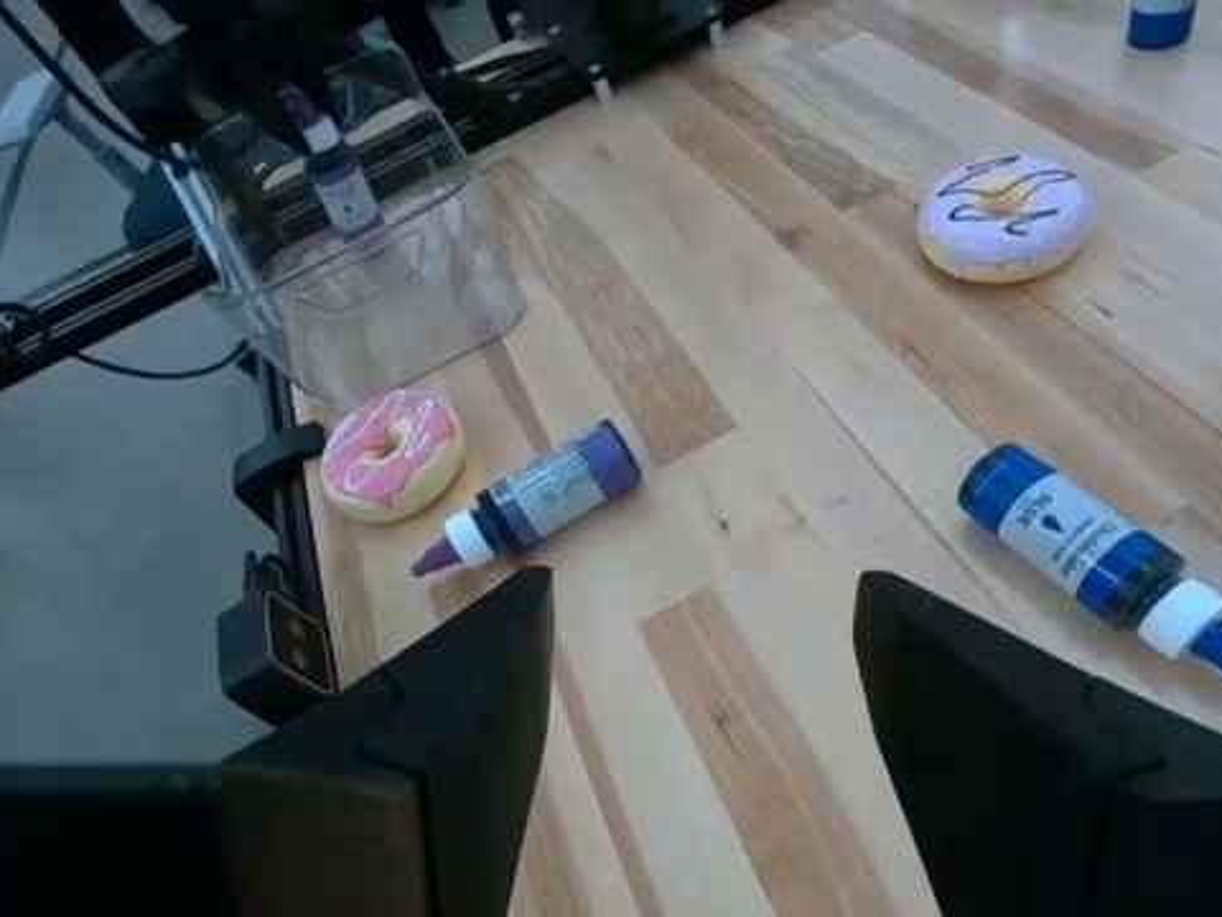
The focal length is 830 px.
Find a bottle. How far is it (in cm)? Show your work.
Pixel: (1113, 564)
Endpoints: (1100, 614), (1152, 536)
Span in the image = √((1152 - 1100)² + (614 - 536)²) = 94 px
Actual span ≈ 3.3 cm
Distance = focal length · actual span / span in the image = 830 · 3.3 / 94 = 29.1 cm
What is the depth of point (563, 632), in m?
0.38
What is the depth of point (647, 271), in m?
0.53
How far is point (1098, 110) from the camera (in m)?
0.50
